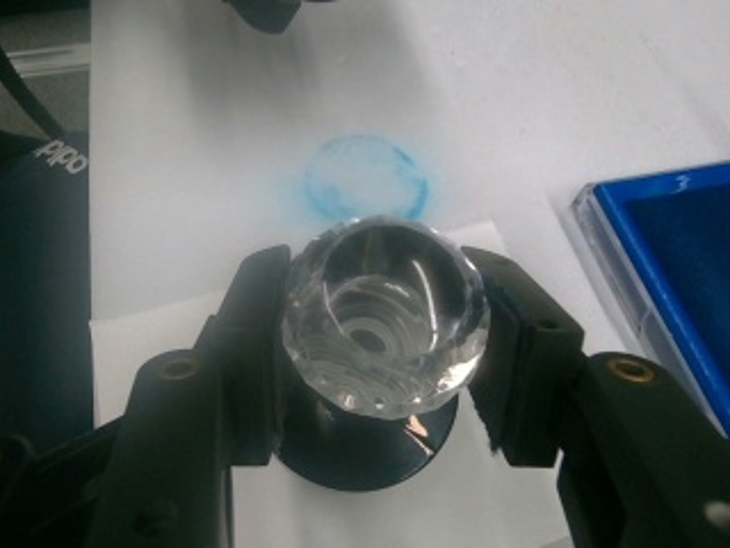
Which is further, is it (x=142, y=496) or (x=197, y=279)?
(x=197, y=279)

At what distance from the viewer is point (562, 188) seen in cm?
20.5

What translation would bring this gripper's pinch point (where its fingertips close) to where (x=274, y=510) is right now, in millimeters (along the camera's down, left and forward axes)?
(62, 28, 29)

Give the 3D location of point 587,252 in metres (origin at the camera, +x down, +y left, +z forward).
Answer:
(-0.008, -0.084, 0.192)

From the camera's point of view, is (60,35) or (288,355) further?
(60,35)

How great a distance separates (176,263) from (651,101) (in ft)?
0.718

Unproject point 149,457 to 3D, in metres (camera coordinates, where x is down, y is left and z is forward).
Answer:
(0.021, 0.024, 0.054)

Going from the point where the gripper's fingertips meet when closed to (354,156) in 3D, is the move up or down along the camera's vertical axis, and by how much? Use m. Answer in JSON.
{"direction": "up", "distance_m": 0.054}

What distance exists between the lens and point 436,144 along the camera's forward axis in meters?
0.209

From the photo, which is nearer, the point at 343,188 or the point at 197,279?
the point at 197,279

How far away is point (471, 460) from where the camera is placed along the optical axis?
154 millimetres

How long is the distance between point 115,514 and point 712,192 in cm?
21.9

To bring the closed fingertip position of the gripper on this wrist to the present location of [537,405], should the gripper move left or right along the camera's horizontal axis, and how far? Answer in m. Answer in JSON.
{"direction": "right", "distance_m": 0.025}

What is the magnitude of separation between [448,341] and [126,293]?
12.7 cm

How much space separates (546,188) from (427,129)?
0.178 feet

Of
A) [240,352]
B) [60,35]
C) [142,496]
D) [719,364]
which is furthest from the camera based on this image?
[60,35]

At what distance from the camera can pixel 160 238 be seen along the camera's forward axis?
17.7cm

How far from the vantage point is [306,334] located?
0.082 metres

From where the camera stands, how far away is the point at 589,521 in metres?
0.067

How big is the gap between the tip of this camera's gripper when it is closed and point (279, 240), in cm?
7.9

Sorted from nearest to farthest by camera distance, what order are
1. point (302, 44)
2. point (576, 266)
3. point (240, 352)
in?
point (240, 352)
point (576, 266)
point (302, 44)

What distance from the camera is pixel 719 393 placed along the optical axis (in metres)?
0.157

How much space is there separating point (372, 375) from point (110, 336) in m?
0.117

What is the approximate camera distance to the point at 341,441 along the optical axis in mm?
87

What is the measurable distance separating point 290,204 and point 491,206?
78mm

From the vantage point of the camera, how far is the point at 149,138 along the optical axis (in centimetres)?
19.7

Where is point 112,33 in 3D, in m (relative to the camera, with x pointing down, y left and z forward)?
(-0.112, 0.117, 0.222)
